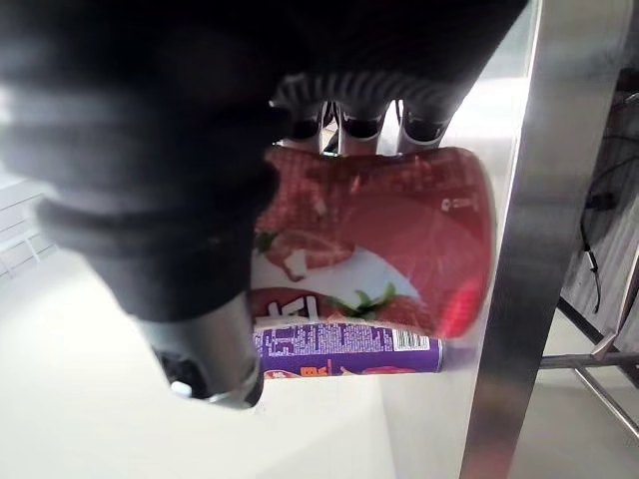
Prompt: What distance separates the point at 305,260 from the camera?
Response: 0.091 m.

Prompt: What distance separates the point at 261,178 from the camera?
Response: 0.060 m.

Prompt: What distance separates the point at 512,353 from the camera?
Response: 0.161 m.

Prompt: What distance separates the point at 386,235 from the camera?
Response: 0.091 m.

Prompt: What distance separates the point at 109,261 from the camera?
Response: 0.054 m.

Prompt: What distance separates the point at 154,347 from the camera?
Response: 0.070 m.

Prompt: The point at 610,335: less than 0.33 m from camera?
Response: No.

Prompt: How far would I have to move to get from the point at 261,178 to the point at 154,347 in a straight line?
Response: 0.047 m.

